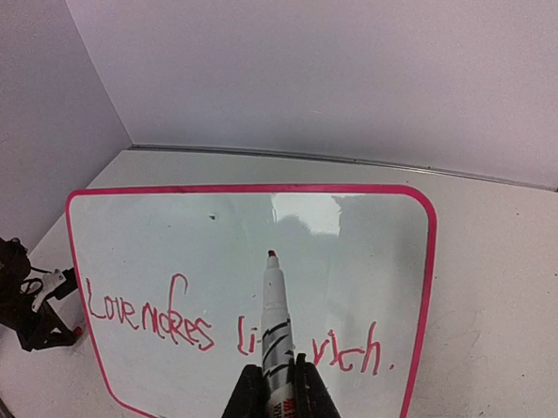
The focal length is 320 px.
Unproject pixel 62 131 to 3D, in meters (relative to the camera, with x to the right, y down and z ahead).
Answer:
(-0.591, -0.217, 0.735)

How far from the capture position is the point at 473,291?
378 millimetres

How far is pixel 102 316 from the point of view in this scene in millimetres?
310

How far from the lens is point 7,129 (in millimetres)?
582

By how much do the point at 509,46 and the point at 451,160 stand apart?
249mm

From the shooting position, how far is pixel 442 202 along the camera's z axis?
50.0cm

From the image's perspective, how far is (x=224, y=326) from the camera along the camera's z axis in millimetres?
261

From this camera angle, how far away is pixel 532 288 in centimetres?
35.2

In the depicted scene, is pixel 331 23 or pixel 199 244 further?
pixel 331 23

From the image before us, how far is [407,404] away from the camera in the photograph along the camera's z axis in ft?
0.73

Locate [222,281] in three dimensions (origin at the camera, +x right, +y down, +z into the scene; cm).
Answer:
(-4.5, 5.8, 25.3)

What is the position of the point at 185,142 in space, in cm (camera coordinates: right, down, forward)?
(-25.1, -18.1, 83.8)

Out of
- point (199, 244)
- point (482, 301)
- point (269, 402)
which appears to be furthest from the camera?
point (482, 301)

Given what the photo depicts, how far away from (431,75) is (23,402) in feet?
2.93

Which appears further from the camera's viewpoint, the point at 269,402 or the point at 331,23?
the point at 331,23

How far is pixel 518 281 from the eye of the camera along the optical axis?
36.7 centimetres

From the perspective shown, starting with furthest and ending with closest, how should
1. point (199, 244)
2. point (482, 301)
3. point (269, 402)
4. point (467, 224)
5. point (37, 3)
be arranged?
point (37, 3)
point (467, 224)
point (482, 301)
point (199, 244)
point (269, 402)

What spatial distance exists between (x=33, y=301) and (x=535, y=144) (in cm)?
86.4

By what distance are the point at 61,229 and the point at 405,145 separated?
0.82 m

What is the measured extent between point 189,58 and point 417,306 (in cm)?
64.7

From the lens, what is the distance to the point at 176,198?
25.2cm

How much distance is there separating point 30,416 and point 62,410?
0.276 feet

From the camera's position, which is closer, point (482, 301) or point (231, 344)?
point (231, 344)
